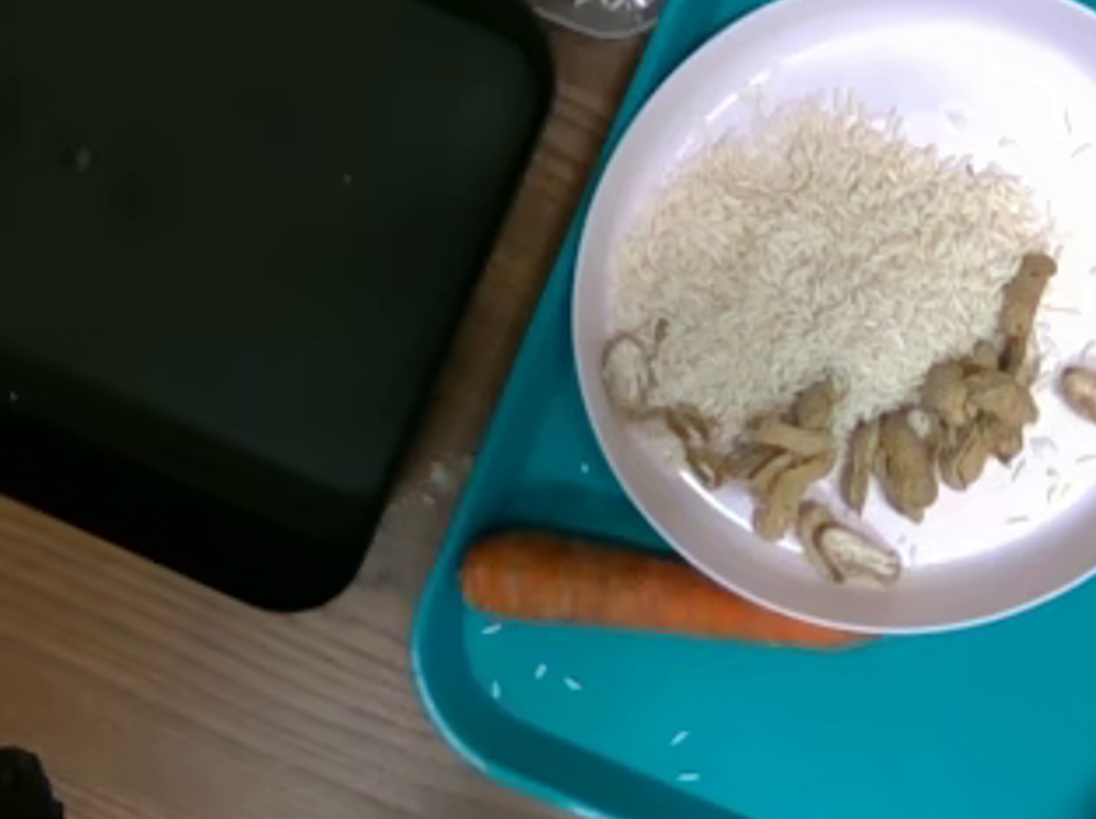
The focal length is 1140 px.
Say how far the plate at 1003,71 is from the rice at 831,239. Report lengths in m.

They're about 0.06 m apart.

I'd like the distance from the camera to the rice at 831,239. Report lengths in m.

I'd estimate 0.33 m.

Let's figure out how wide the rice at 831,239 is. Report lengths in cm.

I'd estimate 9 cm.

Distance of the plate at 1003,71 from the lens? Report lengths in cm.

Somewhere near 31 cm.

